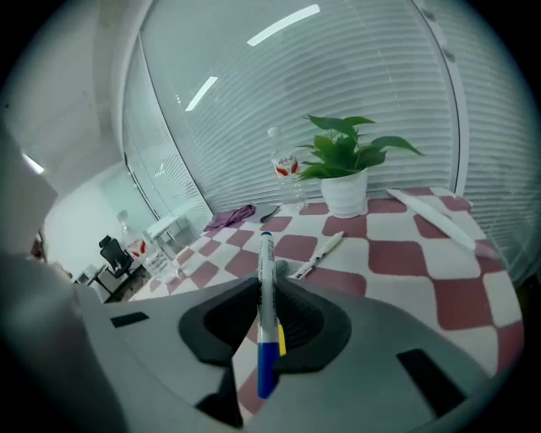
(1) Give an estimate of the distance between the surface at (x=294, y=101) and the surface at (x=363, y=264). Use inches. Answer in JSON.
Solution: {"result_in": 15.8}
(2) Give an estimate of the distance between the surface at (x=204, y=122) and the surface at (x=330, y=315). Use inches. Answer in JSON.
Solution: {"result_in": 26.5}
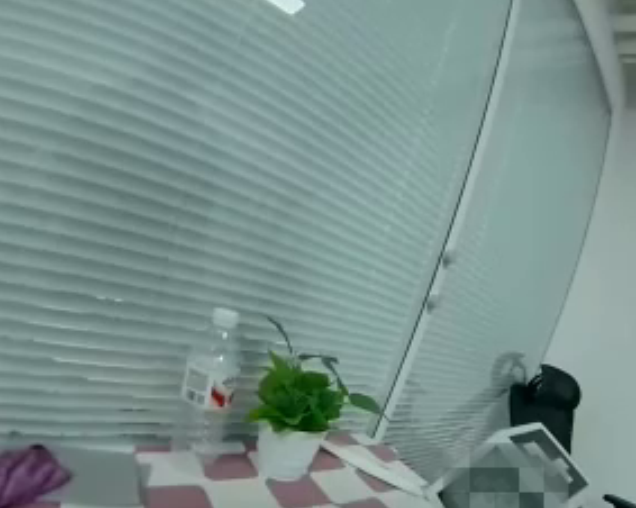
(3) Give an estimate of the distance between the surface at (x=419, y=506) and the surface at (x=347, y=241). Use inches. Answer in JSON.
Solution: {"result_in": 18.6}
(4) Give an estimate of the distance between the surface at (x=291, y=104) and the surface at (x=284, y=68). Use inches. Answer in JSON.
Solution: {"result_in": 2.1}
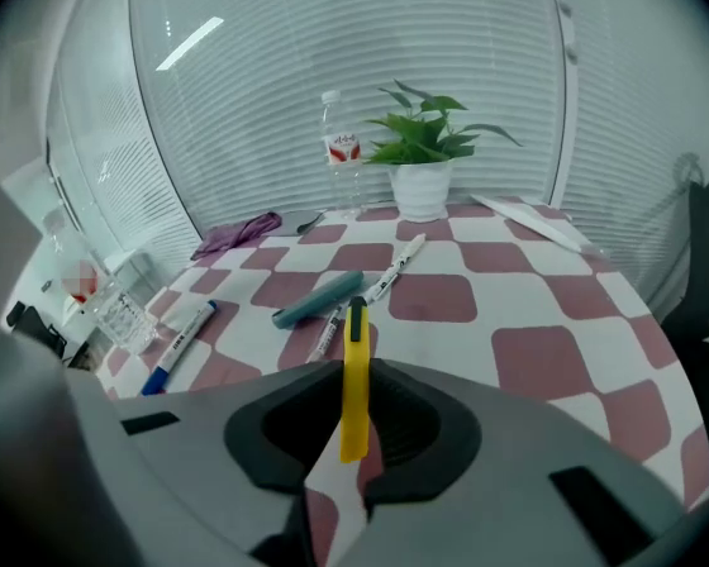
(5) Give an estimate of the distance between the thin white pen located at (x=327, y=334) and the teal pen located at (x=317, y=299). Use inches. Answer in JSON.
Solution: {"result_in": 1.6}
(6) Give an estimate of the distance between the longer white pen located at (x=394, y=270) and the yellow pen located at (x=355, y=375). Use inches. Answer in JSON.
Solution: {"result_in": 5.2}
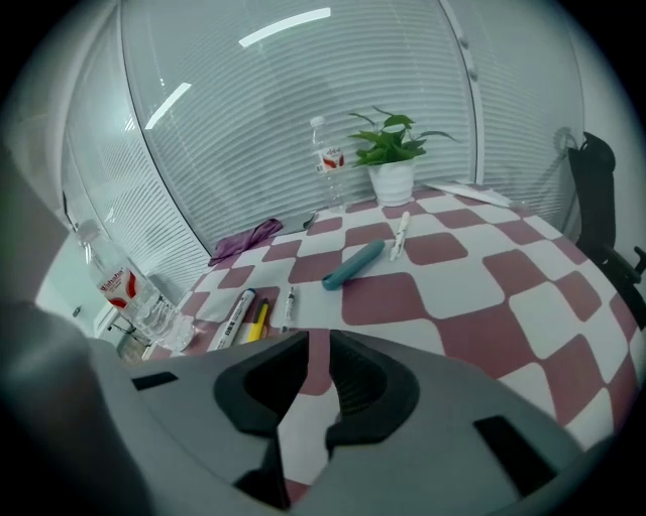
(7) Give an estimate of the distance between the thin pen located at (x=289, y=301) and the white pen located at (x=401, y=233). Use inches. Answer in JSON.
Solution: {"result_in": 7.6}
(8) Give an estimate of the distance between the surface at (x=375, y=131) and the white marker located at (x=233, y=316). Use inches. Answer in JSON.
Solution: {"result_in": 19.8}
